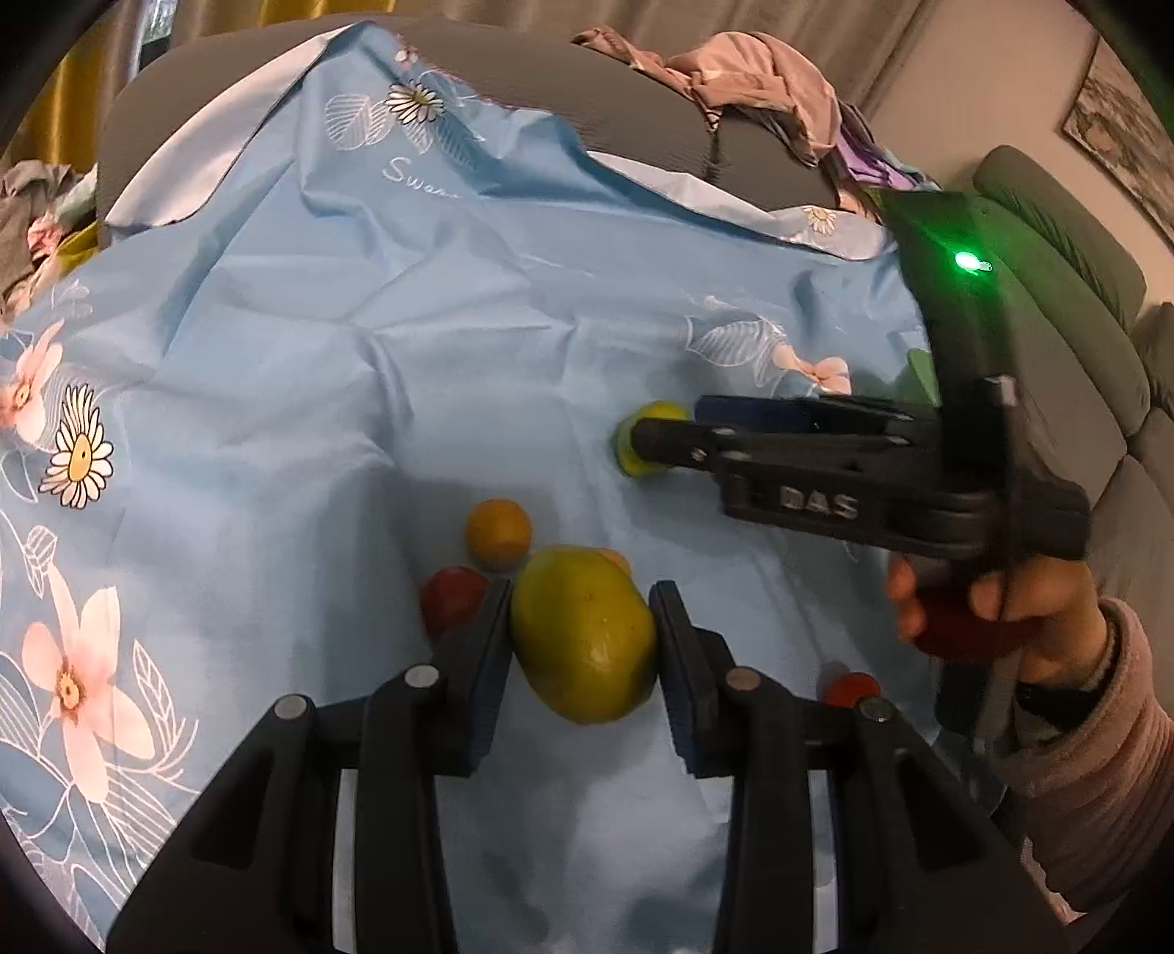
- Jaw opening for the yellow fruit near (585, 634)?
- Roughly 1.3 inches.
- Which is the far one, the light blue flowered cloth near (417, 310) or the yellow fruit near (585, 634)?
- The light blue flowered cloth.
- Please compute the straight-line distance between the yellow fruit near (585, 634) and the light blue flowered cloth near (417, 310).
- Roughly 7.4 inches.
